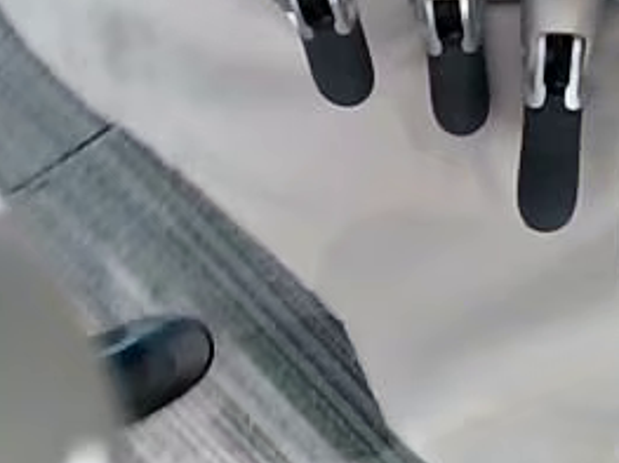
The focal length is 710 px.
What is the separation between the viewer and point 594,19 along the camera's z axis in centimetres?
12.6

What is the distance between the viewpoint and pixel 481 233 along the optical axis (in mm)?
213

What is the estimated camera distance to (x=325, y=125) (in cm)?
22.5

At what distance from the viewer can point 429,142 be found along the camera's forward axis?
0.684 ft

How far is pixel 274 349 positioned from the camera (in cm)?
56.9

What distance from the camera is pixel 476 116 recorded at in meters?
0.17

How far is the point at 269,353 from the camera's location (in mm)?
570

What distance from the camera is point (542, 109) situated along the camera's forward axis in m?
0.14

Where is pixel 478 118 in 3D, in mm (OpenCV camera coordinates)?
(42, -28, 173)

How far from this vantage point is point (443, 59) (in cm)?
15.7
